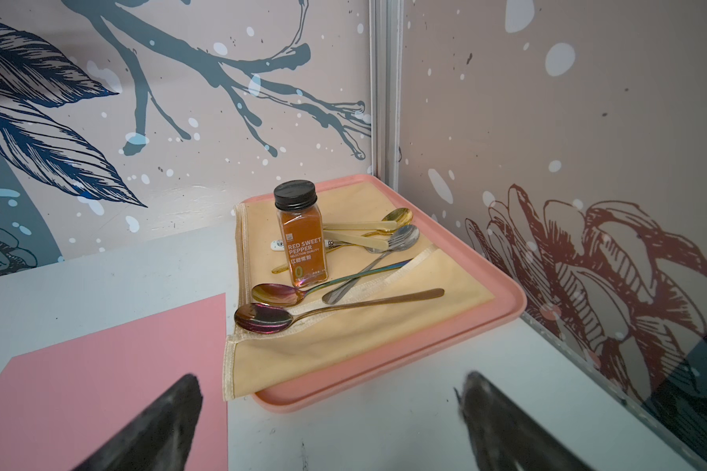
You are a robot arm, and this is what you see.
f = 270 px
* **distance, fingertips to the pink tray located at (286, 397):** 130 mm.
* **TCP advance needed to reach the jar:** 177 mm.
